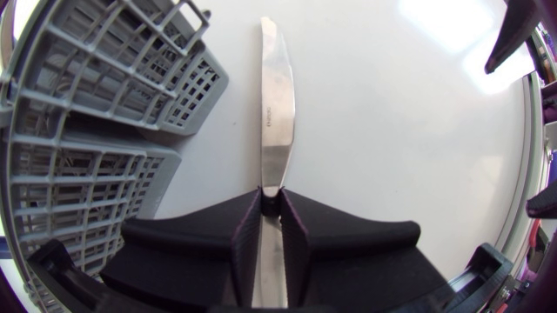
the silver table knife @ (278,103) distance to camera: 113 mm
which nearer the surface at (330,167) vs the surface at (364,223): the surface at (364,223)
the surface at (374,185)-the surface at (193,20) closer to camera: the surface at (374,185)
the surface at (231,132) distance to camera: 122 mm
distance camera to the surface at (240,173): 118 mm
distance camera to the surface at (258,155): 118 mm
